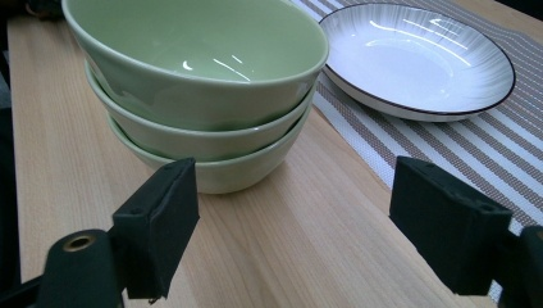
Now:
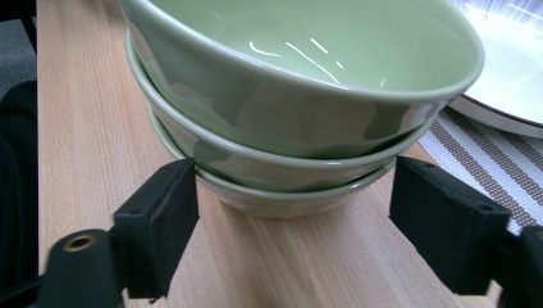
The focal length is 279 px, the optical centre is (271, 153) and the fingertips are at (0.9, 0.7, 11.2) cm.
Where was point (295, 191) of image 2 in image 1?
[217, 161]
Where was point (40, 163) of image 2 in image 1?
[17, 172]
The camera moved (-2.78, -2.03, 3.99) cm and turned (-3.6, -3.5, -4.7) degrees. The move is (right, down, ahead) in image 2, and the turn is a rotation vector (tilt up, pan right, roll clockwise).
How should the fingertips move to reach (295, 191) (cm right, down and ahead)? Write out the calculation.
In image 1: (217, 161)
Lens distortion: small
Corrected for the turn = (217, 161) rotated by (3.6, 3.5, 4.7) degrees = (235, 140)
Shift in x = 235 - 295 = -60 px
Pixels from centre = 235 - 271 = -36 px
Depth = (focal length * move right - pixels from centre * move ahead) / shift = (279 * (-2.78) - (-36) * 3.99) / (-60) = (-775.62 - (-143.64)) / (-60) = -631.98 / (-60) = 10.5 cm
Right of the camera = (x - centre x) * depth / focal length = (295 - 271) * 10.5 / 279 = 0.9 cm
Down from the camera = (y - centre y) * depth / focal length = (191 - 153) * 10.5 / 279 = 1.4 cm
Offset = (right, down, depth) - fingertips = (0.9, 1.4, 10.5) - (0.9, 0.7, 11.2) = (0.0, 0.7, -0.7) cm
Between the fingers? yes
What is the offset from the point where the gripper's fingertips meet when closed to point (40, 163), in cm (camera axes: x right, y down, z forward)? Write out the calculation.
In image 1: (17, 172)
Lens distortion: small
Corrected for the turn = (17, 172) rotated by (3.6, 3.5, 4.7) degrees = (47, 135)
Shift in y = 135 - 163 = -28 px
Pixels from centre = 135 - 153 = -18 px
Depth = (focal length * move down - pixels from centre * move ahead) / shift = (279 * (-2.03) - (-18) * 3.99) / (-28) = (-566.37 - (-71.82)) / (-28) = -494.55 / (-28) = 17.7 cm
Right of the camera = (x - centre x) * depth / focal length = (40 - 271) * 17.7 / 279 = -14.7 cm
Down from the camera = (y - centre y) * depth / focal length = (163 - 153) * 17.7 / 279 = 0.6 cm
Offset = (right, down, depth) - fingertips = (-14.7, 0.6, 17.7) - (0.9, 0.7, 11.2) = (-15.6, -0.1, 6.5) cm
Between the fingers? no
